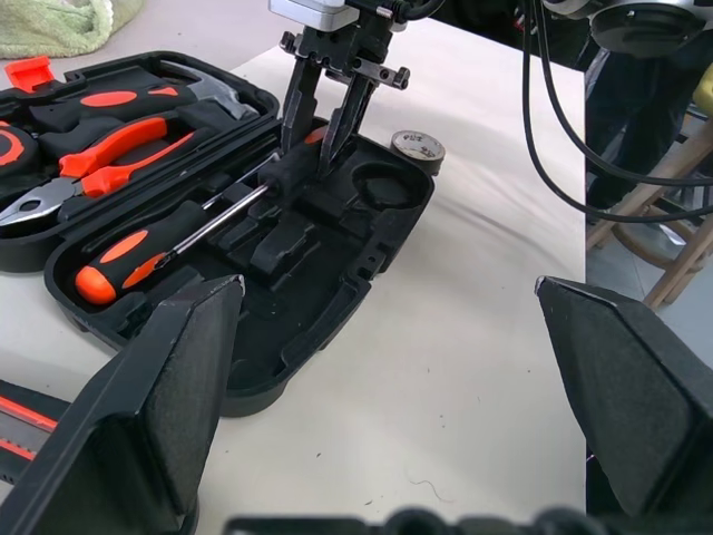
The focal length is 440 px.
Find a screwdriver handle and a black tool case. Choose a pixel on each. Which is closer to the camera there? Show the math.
Screwdriver handle: pixel (129, 261), depth ≈ 22.1 cm
Black tool case: pixel (310, 250), depth ≈ 27.3 cm
Comparison: 22.1 < 27.3
Answer: screwdriver handle
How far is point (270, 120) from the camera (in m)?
0.346
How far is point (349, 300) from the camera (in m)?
0.245
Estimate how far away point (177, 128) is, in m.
0.326
